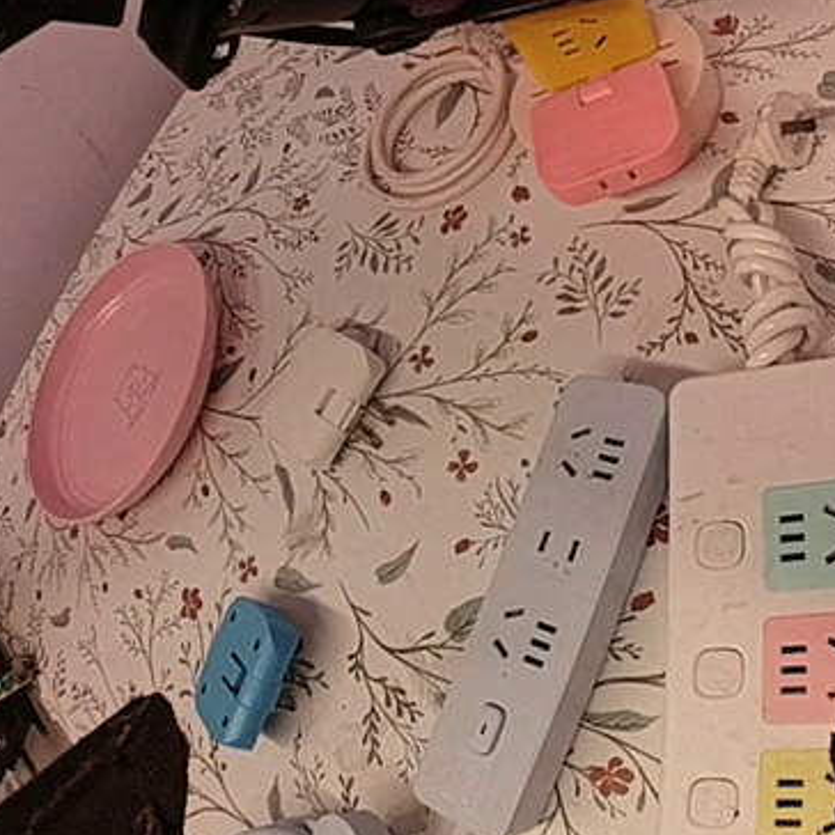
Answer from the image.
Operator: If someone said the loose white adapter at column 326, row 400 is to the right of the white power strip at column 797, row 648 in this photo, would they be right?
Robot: no
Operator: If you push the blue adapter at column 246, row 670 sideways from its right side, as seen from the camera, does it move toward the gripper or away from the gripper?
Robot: away from the gripper
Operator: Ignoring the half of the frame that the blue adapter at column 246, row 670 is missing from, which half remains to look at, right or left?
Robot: left
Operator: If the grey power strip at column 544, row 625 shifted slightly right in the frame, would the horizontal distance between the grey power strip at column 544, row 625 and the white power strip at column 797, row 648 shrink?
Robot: yes
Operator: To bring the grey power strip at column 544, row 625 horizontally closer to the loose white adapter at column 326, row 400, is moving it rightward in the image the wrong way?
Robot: yes
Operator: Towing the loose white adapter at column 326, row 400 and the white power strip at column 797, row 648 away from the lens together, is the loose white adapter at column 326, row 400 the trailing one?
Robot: no
